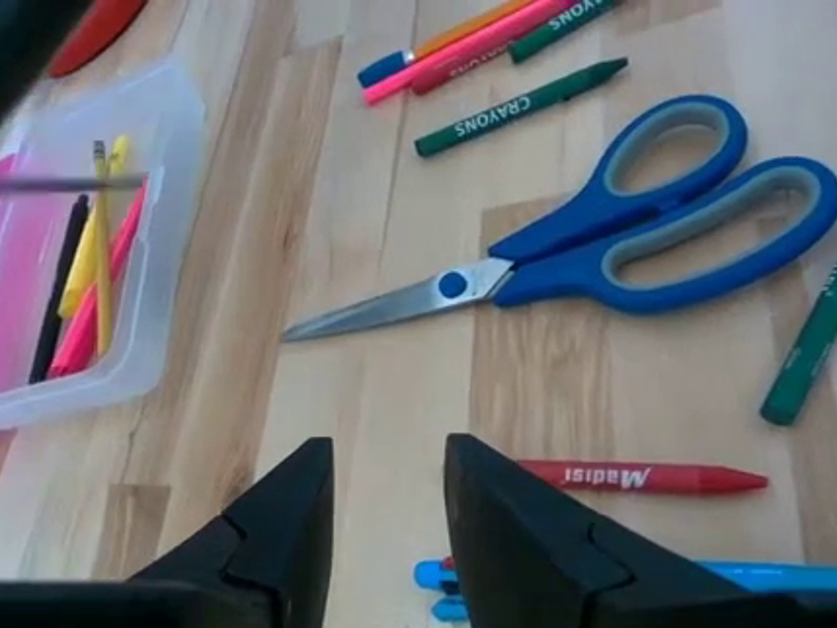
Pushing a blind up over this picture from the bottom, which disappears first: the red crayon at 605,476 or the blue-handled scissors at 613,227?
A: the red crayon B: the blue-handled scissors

A: the red crayon

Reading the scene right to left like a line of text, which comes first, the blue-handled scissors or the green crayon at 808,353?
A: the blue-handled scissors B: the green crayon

B: the green crayon

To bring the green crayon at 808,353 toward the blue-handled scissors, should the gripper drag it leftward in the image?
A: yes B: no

A: yes

